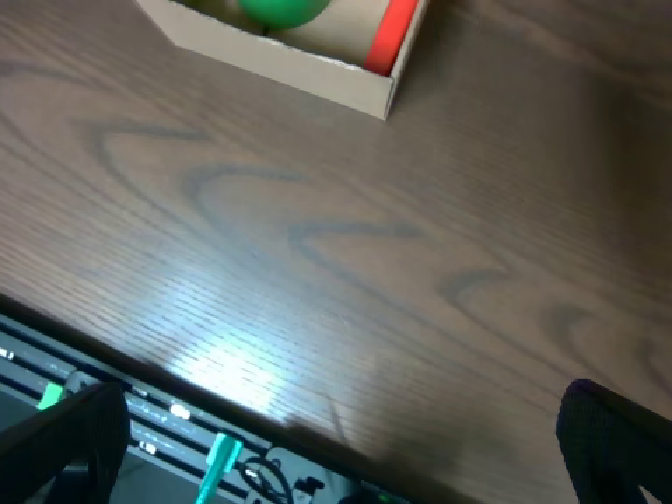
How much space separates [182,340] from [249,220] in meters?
0.12

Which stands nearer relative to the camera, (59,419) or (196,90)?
(59,419)

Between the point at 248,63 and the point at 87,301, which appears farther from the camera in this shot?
the point at 87,301

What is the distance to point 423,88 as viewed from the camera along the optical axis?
1.234 ft

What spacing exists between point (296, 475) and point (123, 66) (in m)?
0.37

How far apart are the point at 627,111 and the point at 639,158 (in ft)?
0.13

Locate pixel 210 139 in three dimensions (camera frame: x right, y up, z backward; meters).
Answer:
(-0.106, 0.095, -0.384)

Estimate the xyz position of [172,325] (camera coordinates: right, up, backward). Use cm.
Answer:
(-14.0, -6.3, -39.1)

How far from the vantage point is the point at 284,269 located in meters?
0.39

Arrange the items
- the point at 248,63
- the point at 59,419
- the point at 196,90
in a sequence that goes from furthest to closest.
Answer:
1. the point at 196,90
2. the point at 248,63
3. the point at 59,419

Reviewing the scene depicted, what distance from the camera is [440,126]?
1.235ft

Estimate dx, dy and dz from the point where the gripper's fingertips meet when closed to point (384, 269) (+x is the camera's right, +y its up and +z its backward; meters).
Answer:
(0.040, 0.020, -0.287)

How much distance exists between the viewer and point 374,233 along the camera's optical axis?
15.02 inches

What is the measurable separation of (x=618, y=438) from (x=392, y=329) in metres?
0.31

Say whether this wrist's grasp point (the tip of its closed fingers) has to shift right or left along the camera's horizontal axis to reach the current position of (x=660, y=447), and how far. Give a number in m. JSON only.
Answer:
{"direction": "right", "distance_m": 0.046}

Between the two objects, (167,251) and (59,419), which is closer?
(59,419)

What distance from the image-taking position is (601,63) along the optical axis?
1.212 feet

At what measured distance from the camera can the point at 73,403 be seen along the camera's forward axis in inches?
3.16

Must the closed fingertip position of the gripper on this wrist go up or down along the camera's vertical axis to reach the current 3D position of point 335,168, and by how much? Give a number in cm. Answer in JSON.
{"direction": "up", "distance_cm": 10.4}

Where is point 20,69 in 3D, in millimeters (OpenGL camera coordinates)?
(-272, 157, -389)

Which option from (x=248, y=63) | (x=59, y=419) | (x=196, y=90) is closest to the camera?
(x=59, y=419)

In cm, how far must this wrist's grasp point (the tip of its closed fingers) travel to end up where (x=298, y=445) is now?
32.5

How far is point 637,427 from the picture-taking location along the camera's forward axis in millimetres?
70

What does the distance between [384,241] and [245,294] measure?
0.413 ft

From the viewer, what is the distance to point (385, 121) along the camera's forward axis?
37.8 centimetres

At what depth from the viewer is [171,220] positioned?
15.29 inches

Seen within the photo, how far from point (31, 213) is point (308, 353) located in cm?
26.9
